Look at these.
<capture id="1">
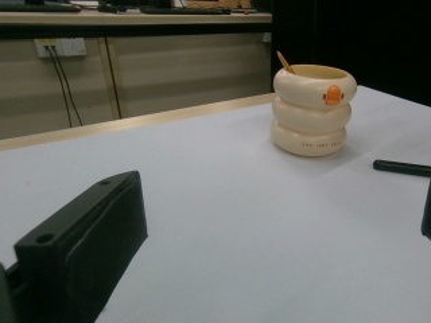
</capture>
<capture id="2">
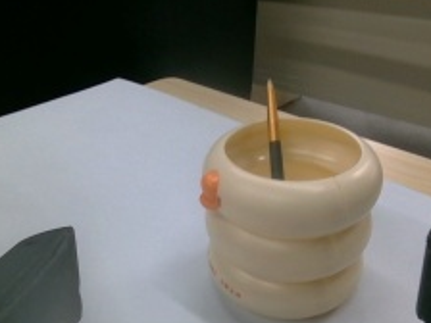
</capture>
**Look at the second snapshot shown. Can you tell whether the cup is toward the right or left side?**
Right.

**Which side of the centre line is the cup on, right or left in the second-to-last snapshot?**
Right.

